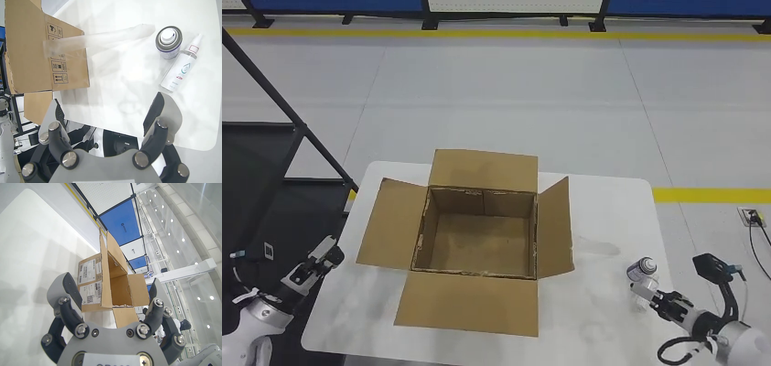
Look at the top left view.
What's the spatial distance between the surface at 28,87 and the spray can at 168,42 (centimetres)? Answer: ~28.4 centimetres
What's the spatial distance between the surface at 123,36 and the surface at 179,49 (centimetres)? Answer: ~17.1 centimetres
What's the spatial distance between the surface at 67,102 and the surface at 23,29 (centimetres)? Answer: ~41.0 centimetres
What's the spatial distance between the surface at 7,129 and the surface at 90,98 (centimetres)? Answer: ~56.0 centimetres
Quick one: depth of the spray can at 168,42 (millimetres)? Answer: ~163 millimetres
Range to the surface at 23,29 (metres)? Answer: ~0.182 metres
